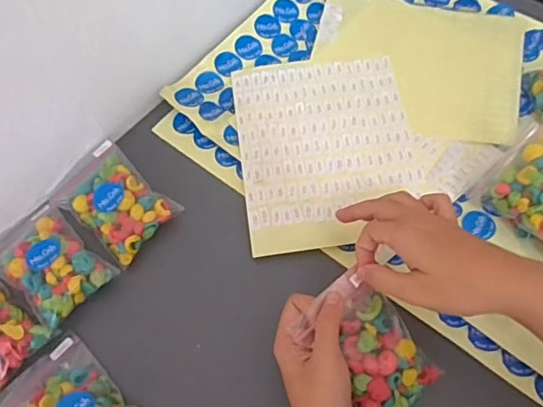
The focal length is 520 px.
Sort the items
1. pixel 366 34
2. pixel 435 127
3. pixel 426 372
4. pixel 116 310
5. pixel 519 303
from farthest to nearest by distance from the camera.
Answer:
1. pixel 366 34
2. pixel 435 127
3. pixel 116 310
4. pixel 426 372
5. pixel 519 303

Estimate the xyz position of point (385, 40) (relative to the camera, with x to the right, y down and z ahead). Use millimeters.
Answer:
(119, -168, 554)

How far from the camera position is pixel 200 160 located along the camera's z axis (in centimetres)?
50.6

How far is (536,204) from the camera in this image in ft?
1.35

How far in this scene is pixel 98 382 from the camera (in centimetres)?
39.7

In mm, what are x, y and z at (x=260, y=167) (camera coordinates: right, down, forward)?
(-10, -32, 486)

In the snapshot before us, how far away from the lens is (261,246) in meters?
0.45

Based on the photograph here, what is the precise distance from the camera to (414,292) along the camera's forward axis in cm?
33.4

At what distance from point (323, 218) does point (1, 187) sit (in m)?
0.27

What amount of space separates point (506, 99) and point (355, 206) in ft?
0.71

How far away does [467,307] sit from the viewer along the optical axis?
1.041 feet

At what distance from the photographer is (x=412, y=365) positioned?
374mm

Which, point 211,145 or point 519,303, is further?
point 211,145

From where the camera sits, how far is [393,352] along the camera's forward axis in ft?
1.22

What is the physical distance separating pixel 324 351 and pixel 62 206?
0.28m

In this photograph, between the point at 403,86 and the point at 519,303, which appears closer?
the point at 519,303

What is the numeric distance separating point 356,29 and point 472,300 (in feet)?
1.14

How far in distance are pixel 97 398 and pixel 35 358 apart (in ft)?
0.22

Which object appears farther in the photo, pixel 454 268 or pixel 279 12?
pixel 279 12

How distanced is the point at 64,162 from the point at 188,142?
11.4cm

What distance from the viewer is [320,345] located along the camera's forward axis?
0.35m

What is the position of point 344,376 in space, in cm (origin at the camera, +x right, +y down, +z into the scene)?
(4.9, 11.7, 34.1)

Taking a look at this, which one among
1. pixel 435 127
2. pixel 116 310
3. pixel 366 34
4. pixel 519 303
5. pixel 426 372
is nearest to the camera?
pixel 519 303
